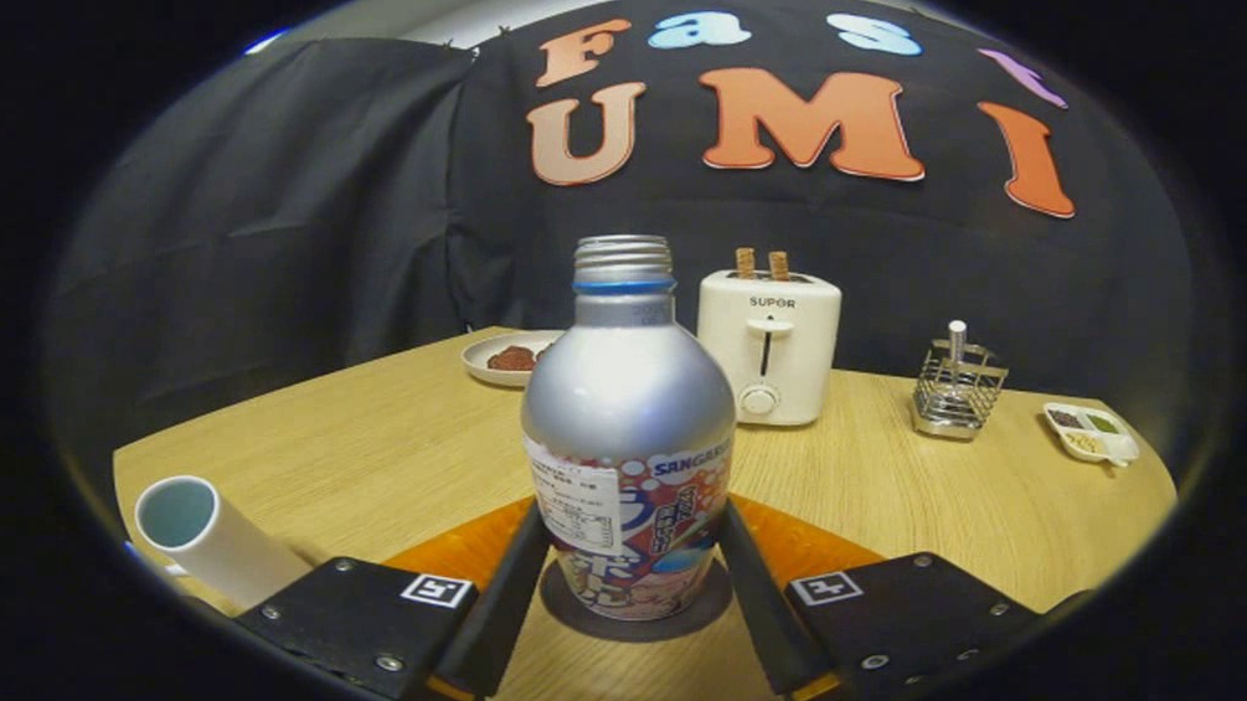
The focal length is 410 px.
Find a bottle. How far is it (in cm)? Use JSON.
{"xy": [630, 417], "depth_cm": 9.8}
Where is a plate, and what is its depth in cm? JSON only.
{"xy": [531, 339], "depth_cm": 62.4}
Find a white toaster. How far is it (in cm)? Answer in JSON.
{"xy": [768, 320], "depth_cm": 34.1}
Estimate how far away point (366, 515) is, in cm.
22.8
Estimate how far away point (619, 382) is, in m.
0.101
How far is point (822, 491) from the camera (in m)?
0.266
